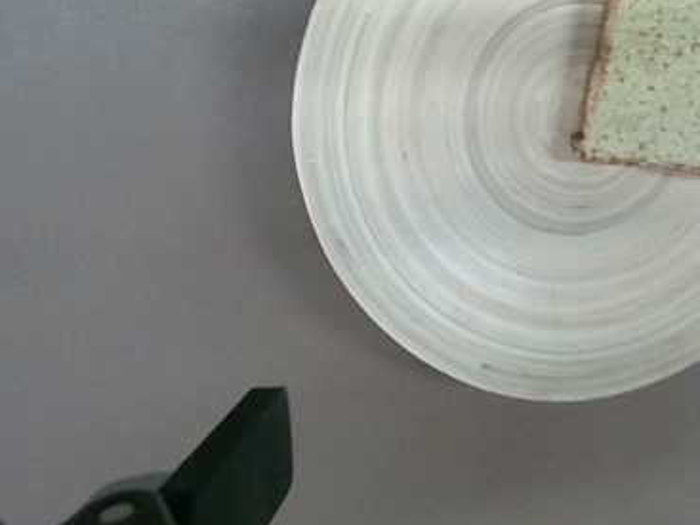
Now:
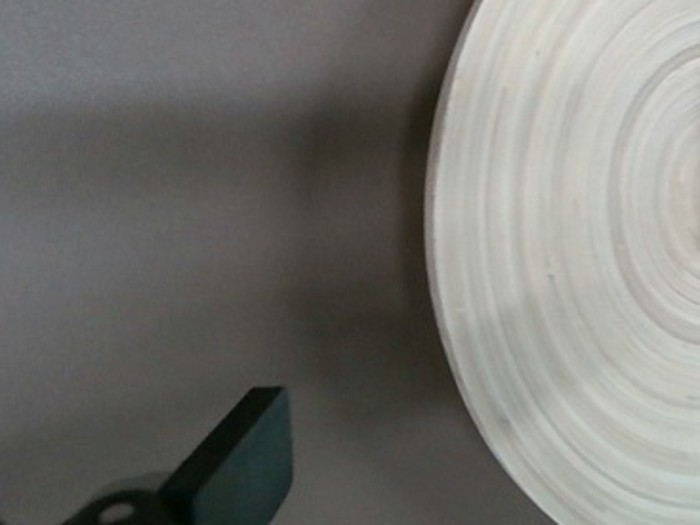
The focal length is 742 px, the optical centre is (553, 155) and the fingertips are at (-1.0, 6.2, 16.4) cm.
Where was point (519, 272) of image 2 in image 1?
[373, 146]
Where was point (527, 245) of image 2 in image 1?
[383, 128]
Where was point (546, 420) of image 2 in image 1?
[381, 254]
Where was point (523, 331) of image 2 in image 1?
[372, 188]
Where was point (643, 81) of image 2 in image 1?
[507, 19]
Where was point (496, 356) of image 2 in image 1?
[343, 200]
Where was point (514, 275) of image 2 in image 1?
[368, 147]
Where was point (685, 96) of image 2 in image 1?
[548, 35]
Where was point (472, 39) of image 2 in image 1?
out of view
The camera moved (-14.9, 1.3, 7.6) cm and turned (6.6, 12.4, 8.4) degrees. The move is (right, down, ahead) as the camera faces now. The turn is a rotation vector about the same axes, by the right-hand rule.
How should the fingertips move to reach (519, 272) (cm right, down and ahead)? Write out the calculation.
In image 1: (373, 146)
Lens distortion: small
With the camera's turn undone = (373, 146) rotated by (-6.6, -12.4, -8.4) degrees = (196, 276)
Parallax in x = 196 - 519 = -323 px
Pixels from centre = 196 - 553 = -357 px
Depth = (focal length · move right - pixels from centre · move ahead) / parallax = (742 · (-14.9) - (-357) · 7.6) / (-323) = (-11055.8 - (-2713.2)) / (-323) = -8342.6 / (-323) = 25.8 cm
Right of the camera = (x - centre x) · depth / focal length = (519 - 553) · 25.8 / 742 = -1.2 cm
Down from the camera = (y - centre y) · depth / focal length = (272 - 155) · 25.8 / 742 = 4.1 cm
From the fingertips = (right, down, depth) - fingertips = (-1.2, 4.1, 25.8) - (-1.0, 6.2, 16.4) = (-0.2, -2.1, 9.4) cm
Between the fingers? no
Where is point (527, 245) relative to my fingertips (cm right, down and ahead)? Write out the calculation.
In image 1: (383, 128)
Lens distortion: small
With the camera's turn undone = (383, 128) rotated by (-6.6, -12.4, -8.4) degrees = (206, 255)
Parallax in x = 206 - 527 = -321 px
Pixels from centre = 206 - 553 = -347 px
Depth = (focal length · move right - pixels from centre · move ahead) / parallax = (742 · (-14.9) - (-347) · 7.6) / (-321) = (-11055.8 - (-2637.2)) / (-321) = -8418.6 / (-321) = 26.2 cm
Right of the camera = (x - centre x) · depth / focal length = (527 - 553) · 26.2 / 742 = -0.9 cm
Down from the camera = (y - centre y) · depth / focal length = (245 - 155) · 26.2 / 742 = 3.2 cm
From the fingertips = (right, down, depth) - fingertips = (-0.9, 3.2, 26.2) - (-1.0, 6.2, 16.4) = (0.1, -3.0, 9.8) cm
Between the fingers? no
